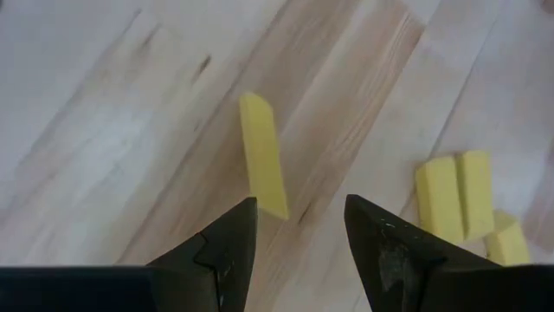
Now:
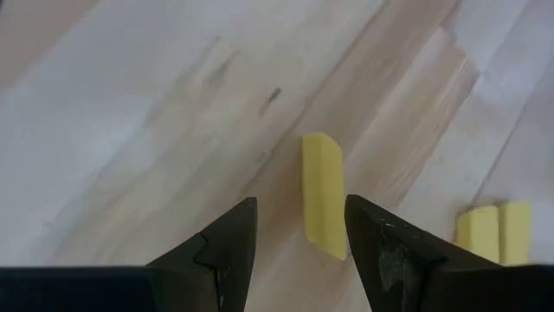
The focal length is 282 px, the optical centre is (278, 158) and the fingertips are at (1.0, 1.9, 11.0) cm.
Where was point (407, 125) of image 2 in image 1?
[351, 83]
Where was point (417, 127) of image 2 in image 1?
[363, 85]
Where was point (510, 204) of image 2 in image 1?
[467, 154]
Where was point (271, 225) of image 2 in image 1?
[215, 190]
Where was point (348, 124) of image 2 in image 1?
[287, 85]
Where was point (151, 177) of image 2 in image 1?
[83, 155]
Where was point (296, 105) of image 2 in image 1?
[230, 70]
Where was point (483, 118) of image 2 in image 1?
[432, 71]
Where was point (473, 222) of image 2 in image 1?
[430, 173]
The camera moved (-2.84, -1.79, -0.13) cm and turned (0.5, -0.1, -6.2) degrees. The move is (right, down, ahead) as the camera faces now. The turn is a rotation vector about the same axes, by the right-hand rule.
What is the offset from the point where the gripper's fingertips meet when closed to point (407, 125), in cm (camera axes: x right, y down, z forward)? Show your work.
In image 1: (351, 83)
Lens distortion: small
Without the rotation = (351, 83) rotated by (-0.5, 0.1, 6.2) degrees = (359, 94)
Shift in x = 359 − 407 = -48 px
Pixels from centre = 359 − 278 = 81 px
Depth = (focal length × move right − pixels from centre × move ahead) ÷ shift = (282 × (-2.84) − 81 × (-0.13)) ÷ (-48) = (-800.88 − (-10.53)) ÷ (-48) = -790.35 ÷ (-48) = 16.5 cm
Right of the camera = (x − centre x) × depth ÷ focal length = (407 − 278) × 16.5 ÷ 282 = 7.5 cm
Down from the camera = (y − centre y) × depth ÷ focal length = (125 − 158) × 16.5 ÷ 282 = -1.9 cm
From the fingertips = (right, down, depth) − fingertips = (7.5, -1.9, 16.5) − (1.0, 1.9, 11.0) = (6.5, -3.8, 5.5) cm
If I closed now, would that point be between the fingertips? no
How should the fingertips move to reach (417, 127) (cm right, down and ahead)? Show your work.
In image 1: (363, 85)
Lens distortion: small
Without the rotation = (363, 85) rotated by (-0.5, 0.1, 6.2) degrees = (371, 97)
Shift in x = 371 − 417 = -46 px
Pixels from centre = 371 − 278 = 93 px
Depth = (focal length × move right − pixels from centre × move ahead) ÷ shift = (282 × (-2.84) − 93 × (-0.13)) ÷ (-46) = (-800.88 − (-12.09)) ÷ (-46) = -788.79 ÷ (-46) = 17.1 cm
Right of the camera = (x − centre x) × depth ÷ focal length = (417 − 278) × 17.1 ÷ 282 = 8.4 cm
Down from the camera = (y − centre y) × depth ÷ focal length = (127 − 158) × 17.1 ÷ 282 = -1.9 cm
From the fingertips = (right, down, depth) − fingertips = (8.4, -1.9, 17.1) − (1.0, 1.9, 11.0) = (7.4, -3.8, 6.1) cm
If I closed now, would that point be between the fingertips? no
